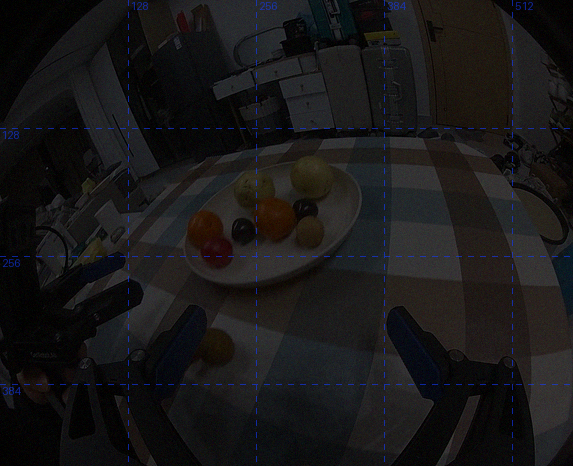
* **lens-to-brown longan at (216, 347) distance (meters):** 0.132
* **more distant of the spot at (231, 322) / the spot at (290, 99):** spot at (290, 99)
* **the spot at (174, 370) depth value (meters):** 0.068
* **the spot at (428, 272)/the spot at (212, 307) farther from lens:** spot at (212, 307)
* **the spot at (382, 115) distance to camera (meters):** 1.341
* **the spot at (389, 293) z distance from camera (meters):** 0.153
